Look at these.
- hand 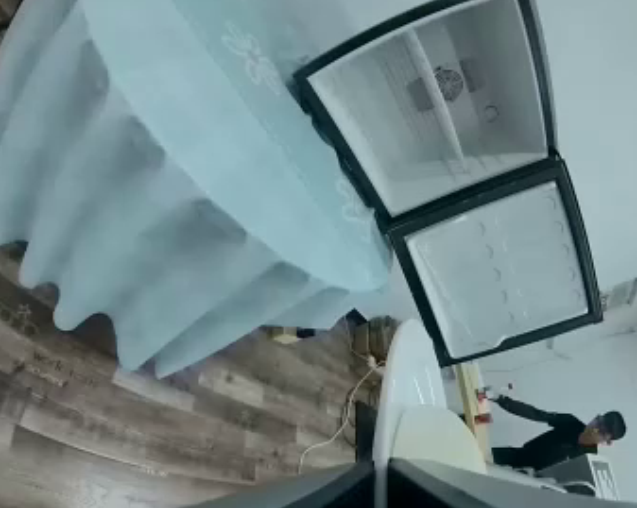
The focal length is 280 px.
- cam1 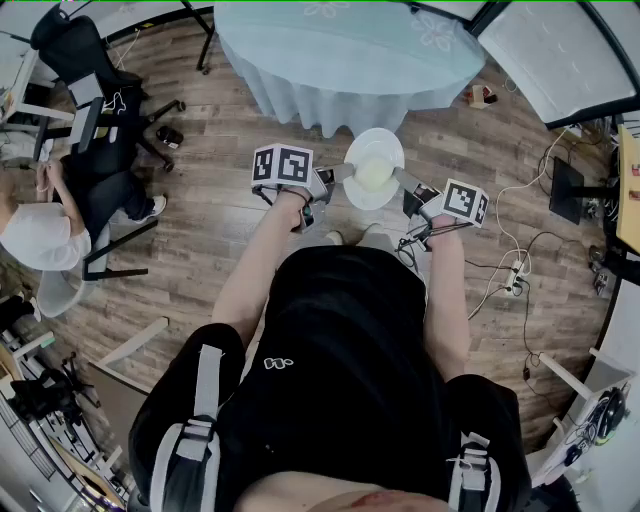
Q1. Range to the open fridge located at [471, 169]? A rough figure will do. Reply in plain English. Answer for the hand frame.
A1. The depth of the open fridge located at [471, 169] is 63 centimeters.

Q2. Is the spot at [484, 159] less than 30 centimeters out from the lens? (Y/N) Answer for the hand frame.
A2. N

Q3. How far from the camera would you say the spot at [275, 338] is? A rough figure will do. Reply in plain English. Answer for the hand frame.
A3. The spot at [275, 338] is at a depth of 127 centimeters.

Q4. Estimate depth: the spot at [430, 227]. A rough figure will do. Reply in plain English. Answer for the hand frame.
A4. The camera is separated from the spot at [430, 227] by 63 centimeters.

